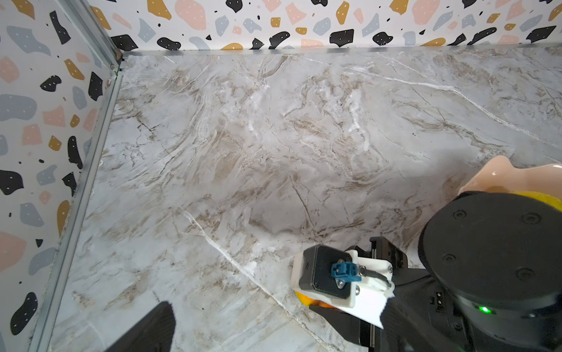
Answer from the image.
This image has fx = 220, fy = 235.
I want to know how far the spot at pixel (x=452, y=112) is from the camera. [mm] Close to 448mm.
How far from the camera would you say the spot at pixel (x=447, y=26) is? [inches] About 20.9in from the camera.
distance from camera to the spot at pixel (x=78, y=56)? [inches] Somewhere near 16.9in.
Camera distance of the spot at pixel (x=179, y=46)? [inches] 20.2in, roughly.
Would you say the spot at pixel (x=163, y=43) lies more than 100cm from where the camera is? No.
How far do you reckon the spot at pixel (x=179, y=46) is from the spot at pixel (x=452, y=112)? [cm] They're about 60.5cm apart.
